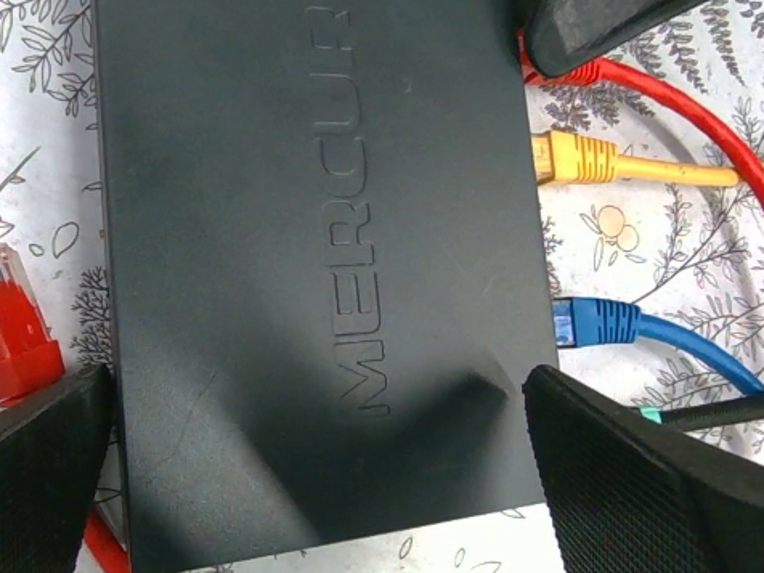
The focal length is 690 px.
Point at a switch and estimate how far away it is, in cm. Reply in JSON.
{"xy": [307, 217], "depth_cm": 14.6}
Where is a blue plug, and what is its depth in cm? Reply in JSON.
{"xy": [596, 321], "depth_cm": 18.4}
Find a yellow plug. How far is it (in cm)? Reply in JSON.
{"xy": [577, 156], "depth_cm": 18.5}
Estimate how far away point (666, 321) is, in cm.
19.6
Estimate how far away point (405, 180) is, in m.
0.155
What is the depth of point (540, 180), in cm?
18.6
